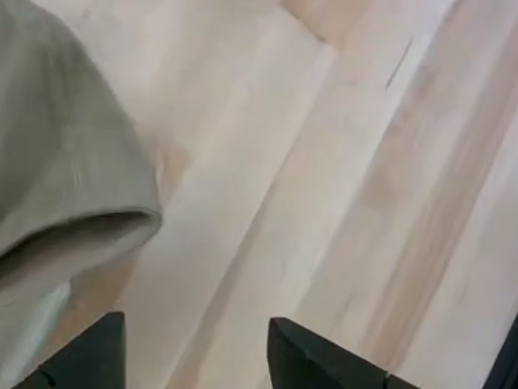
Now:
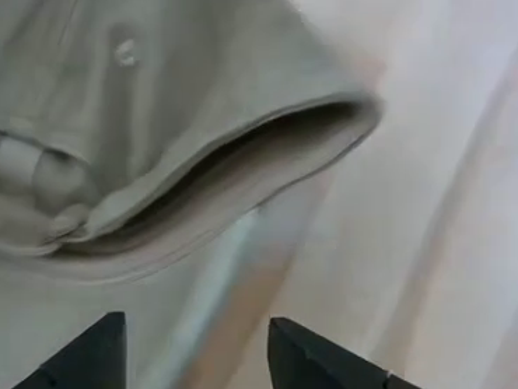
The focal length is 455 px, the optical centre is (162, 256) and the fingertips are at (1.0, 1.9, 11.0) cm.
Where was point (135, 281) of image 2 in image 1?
out of view
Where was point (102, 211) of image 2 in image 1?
out of view
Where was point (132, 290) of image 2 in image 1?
out of view
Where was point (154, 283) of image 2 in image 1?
out of view
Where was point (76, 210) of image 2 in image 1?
out of view
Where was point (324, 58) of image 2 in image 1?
[139, 164]
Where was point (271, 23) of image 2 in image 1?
[101, 124]
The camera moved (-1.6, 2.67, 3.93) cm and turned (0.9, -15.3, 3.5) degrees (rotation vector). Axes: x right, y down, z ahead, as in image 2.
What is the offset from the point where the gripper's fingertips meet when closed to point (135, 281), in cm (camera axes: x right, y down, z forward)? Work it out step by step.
Same point in image 1: out of view, so can't triangulate
Depth ~ 16.8 cm
Right of the camera = (x - centre x) * depth / focal length = (135 - 162) * 16.8 / 455 = -1.0 cm
Down from the camera = (y - centre y) * depth / focal length = (281 - 256) * 16.8 / 455 = 0.9 cm
From the fingertips = (right, down, depth) - fingertips = (-1.0, 0.9, 16.8) - (1.0, 1.9, 11.0) = (-2.0, -1.0, 5.8) cm
Between the fingers? no
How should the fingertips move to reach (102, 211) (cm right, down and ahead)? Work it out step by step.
Same point in image 1: out of view, so can't triangulate
Depth ~ 15.9 cm
Right of the camera = (x - centre x) * depth / focal length = (102 - 162) * 15.9 / 455 = -2.1 cm
Down from the camera = (y - centre y) * depth / focal length = (211 - 256) * 15.9 / 455 = -1.6 cm
From the fingertips = (right, down, depth) - fingertips = (-2.1, -1.6, 15.9) - (1.0, 1.9, 11.0) = (-3.1, -3.5, 4.9) cm
Between the fingers? no
